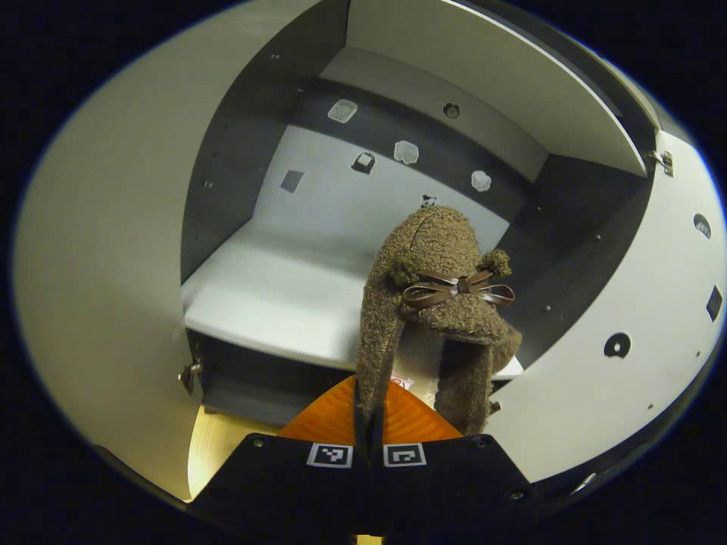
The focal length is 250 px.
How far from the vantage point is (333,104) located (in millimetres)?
215

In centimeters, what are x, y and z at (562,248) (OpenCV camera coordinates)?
(34.7, -4.9, 31.8)

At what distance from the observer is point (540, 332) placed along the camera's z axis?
0.316 m

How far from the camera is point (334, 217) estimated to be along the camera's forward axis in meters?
0.303

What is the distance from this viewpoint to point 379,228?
12.46 inches

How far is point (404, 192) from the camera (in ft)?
0.952

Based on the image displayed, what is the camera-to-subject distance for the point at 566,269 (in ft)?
0.988

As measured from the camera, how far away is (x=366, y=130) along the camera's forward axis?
239 mm

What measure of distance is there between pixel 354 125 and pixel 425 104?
0.307 feet

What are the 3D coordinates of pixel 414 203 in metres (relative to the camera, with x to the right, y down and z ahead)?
(0.066, -0.102, 0.300)

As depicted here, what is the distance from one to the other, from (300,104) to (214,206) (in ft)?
0.559

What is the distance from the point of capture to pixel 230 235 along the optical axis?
0.250 m

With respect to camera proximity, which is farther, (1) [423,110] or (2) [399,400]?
(1) [423,110]

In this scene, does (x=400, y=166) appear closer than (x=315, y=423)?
No

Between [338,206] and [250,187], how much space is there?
0.114 metres

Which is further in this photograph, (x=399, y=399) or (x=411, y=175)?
(x=411, y=175)

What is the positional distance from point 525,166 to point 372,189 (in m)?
0.238

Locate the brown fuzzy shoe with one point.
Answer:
[438,303]
